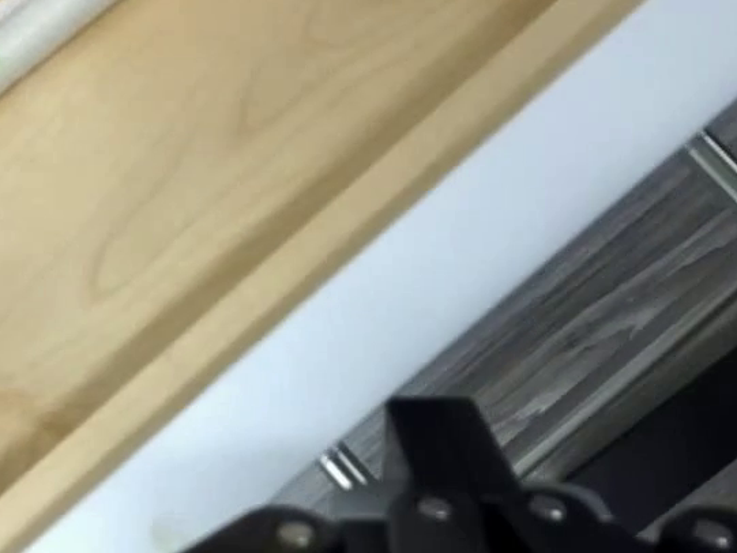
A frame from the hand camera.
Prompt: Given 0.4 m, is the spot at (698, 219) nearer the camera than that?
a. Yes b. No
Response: b.

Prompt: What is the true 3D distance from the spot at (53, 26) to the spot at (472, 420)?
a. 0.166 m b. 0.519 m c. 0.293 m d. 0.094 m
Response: a.

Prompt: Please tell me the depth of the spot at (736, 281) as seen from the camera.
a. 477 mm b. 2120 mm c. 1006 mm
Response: c.

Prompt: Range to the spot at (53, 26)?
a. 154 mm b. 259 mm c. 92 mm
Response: b.

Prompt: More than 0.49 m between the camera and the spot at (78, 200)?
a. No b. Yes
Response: a.

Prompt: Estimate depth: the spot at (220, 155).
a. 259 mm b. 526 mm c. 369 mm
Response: a.

